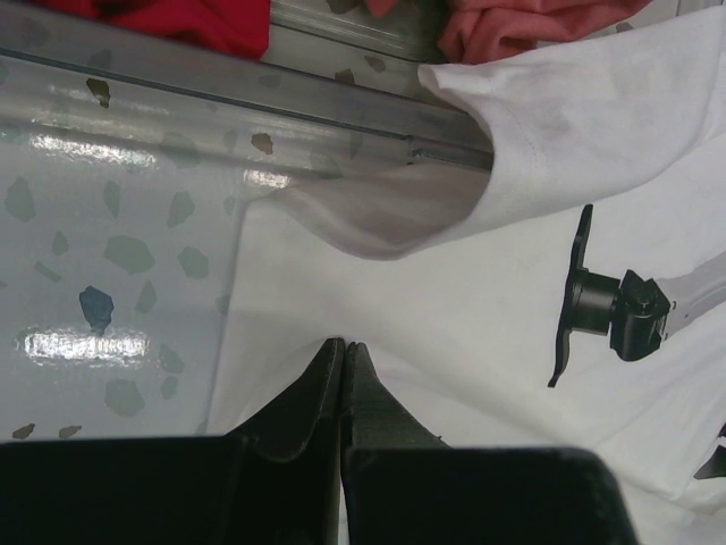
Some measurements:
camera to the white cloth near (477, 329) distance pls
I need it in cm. That's 25.8 cm.
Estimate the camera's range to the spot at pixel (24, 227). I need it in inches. Looks like 7.0 in.
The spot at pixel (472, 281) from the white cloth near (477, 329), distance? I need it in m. I get 0.029 m.
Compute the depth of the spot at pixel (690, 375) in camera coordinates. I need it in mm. 327 mm or so.
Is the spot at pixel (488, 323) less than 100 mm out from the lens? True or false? false
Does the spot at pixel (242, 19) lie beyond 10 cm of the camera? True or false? true
